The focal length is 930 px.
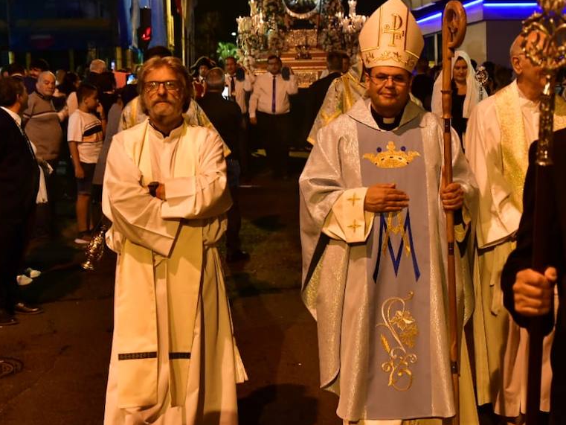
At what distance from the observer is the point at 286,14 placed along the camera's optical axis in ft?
120

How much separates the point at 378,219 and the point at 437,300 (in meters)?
0.53

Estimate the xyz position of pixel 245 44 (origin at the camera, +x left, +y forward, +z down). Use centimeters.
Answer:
(149, 3739, -677)

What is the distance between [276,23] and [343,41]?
9.11ft

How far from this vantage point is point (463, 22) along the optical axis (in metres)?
4.79

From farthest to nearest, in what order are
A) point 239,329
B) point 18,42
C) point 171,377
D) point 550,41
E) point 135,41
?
1. point 135,41
2. point 18,42
3. point 239,329
4. point 171,377
5. point 550,41

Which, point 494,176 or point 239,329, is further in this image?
point 239,329

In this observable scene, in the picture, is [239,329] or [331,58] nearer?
[239,329]

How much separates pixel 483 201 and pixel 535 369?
273cm

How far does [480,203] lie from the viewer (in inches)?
213

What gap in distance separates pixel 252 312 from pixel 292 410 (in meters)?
2.54

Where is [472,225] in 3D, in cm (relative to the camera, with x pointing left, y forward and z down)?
(-105, 507, 7)

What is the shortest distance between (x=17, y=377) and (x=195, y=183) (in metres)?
2.86

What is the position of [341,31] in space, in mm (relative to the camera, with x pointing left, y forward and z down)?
(-2302, 36166, -7106)

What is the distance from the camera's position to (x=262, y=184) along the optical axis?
1687cm

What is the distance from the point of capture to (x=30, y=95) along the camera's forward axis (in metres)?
13.1

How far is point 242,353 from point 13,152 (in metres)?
2.72

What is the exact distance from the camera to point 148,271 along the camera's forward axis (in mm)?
4913

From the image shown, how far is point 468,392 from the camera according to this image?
196 inches

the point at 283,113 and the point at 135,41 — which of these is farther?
the point at 135,41

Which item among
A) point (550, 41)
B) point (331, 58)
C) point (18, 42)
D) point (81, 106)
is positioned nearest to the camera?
point (550, 41)

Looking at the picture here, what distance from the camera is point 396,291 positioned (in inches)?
193

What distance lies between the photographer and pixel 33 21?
24015 millimetres
